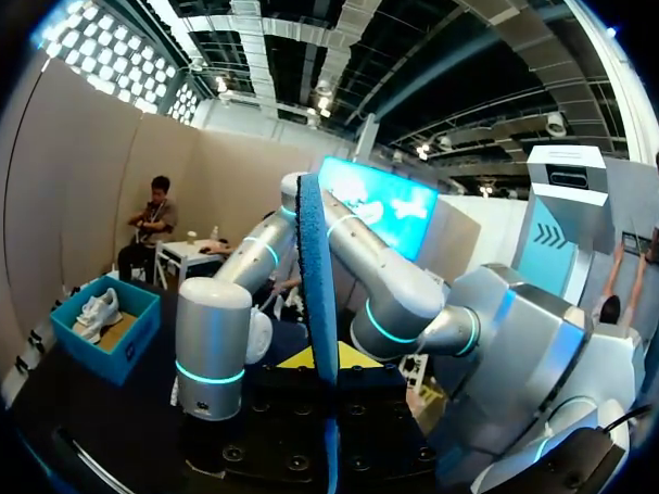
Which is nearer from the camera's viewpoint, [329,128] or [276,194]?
[276,194]

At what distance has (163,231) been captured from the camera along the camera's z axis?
76.08 inches

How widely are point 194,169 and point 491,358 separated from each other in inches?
114.27

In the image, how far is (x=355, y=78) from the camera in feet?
14.358

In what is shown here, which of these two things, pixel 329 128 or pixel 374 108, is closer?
pixel 374 108

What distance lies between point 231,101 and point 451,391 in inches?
323.82

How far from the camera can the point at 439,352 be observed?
0.433 meters

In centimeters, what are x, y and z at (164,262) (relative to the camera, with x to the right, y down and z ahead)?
(-138.8, 11.4, 156.8)

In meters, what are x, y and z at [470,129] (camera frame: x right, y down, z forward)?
(3.238, -2.746, 4.067)

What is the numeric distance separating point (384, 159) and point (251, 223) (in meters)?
6.305

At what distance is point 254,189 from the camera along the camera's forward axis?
7.394ft

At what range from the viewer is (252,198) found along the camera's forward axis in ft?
7.420

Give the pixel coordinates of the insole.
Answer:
[317, 283]

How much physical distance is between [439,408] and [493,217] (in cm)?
237.2

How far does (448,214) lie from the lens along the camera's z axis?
236.3 cm

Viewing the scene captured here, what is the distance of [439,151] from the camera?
6.236 meters

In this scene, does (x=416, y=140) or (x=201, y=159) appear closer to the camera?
(x=201, y=159)

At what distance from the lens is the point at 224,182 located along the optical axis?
7.363 ft
